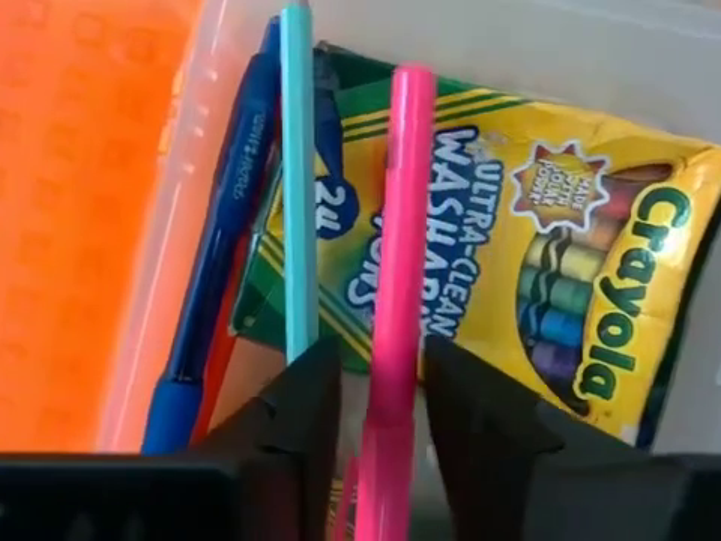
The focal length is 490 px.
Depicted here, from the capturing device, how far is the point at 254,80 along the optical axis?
0.122 metres

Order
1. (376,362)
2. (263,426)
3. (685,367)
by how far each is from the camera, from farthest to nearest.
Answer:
(685,367)
(376,362)
(263,426)

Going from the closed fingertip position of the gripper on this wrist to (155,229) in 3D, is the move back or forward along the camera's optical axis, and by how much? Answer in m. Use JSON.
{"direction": "forward", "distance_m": 0.036}

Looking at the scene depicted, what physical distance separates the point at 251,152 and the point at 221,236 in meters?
0.022

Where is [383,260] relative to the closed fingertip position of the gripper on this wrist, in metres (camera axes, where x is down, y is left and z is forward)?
(-0.022, 0.002, 0.000)

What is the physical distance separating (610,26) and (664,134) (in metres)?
0.048

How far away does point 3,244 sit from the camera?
15.1 centimetres

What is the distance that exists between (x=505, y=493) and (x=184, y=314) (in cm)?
8.8

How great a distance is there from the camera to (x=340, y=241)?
12.2cm

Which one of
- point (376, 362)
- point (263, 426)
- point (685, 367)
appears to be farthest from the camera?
point (685, 367)

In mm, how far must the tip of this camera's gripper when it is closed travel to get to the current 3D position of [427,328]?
16

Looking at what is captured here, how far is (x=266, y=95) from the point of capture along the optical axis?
0.396ft

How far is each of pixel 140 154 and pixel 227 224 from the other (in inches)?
1.91

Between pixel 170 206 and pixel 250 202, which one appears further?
pixel 170 206

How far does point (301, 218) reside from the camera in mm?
108

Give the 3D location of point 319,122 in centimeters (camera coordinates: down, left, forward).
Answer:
(-3.7, 1.0, 12.1)

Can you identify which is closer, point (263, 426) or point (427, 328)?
point (263, 426)

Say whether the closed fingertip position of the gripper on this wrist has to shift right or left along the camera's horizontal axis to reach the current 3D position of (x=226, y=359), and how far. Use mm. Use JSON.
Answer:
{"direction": "left", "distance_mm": 43}

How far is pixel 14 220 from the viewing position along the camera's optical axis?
0.150 m

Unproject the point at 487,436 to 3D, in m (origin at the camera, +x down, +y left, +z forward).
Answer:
(0.024, -0.018, 0.070)

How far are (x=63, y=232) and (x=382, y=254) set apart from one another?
0.105 m

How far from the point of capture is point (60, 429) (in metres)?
0.150

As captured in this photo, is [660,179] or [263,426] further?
[660,179]

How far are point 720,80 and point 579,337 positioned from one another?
8.6cm

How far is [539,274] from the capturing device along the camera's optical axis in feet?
0.391

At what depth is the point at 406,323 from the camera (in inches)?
4.17

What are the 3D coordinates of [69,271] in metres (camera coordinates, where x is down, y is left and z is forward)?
(0.000, 0.091, 0.149)
